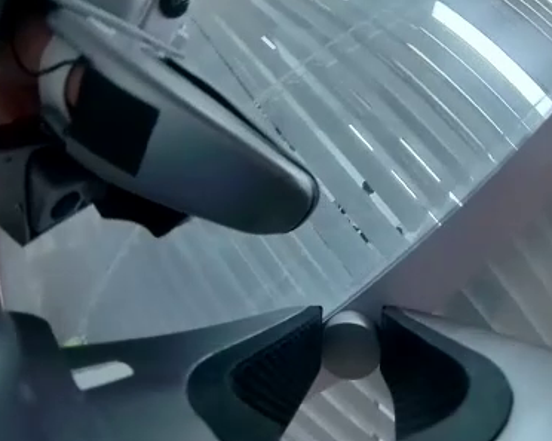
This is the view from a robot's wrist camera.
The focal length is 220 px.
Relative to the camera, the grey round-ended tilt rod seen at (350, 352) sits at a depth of 4.2 in.
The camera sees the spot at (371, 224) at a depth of 5.3 in.
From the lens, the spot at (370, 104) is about 5.6 in away.
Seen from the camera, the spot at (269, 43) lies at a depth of 7.3 in.
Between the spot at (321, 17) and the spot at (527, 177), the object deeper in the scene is the spot at (321, 17).
